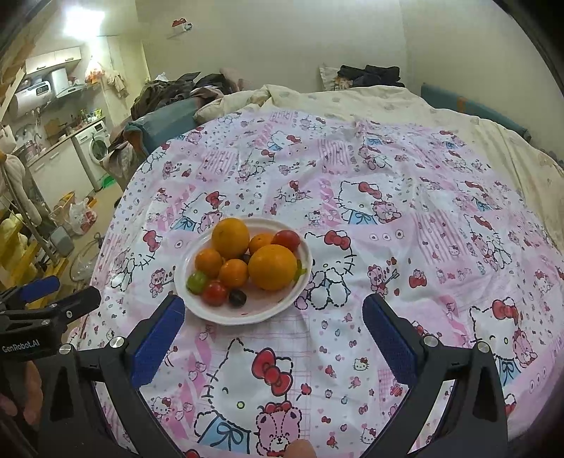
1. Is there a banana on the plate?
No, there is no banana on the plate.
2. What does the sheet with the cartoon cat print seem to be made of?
Fabric
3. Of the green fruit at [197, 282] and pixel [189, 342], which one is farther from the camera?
the green fruit at [197, 282]
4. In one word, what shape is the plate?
Round
